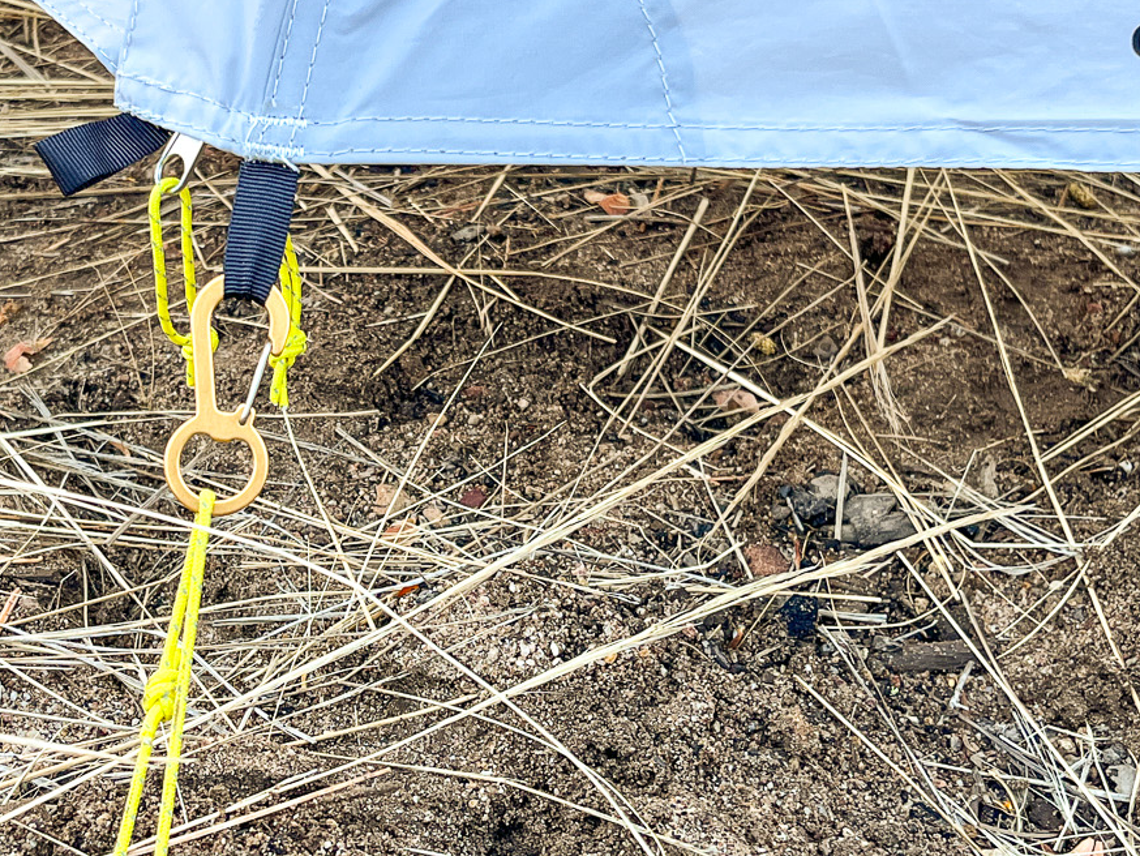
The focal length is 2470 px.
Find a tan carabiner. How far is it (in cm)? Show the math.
Position in the image: (210, 401)
Opposite edges: (210, 510), (225, 286)
Size in pixels = √((225 − 210)² + (510 − 286)²) = 225 px
True size ≈ 5.4 cm
Distance from the camera = focal length × true size ÷ size in pixels = 2470 × 5.4 ÷ 225 = 59.3 cm
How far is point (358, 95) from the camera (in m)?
0.633
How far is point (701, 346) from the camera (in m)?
0.843
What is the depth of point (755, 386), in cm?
82.5
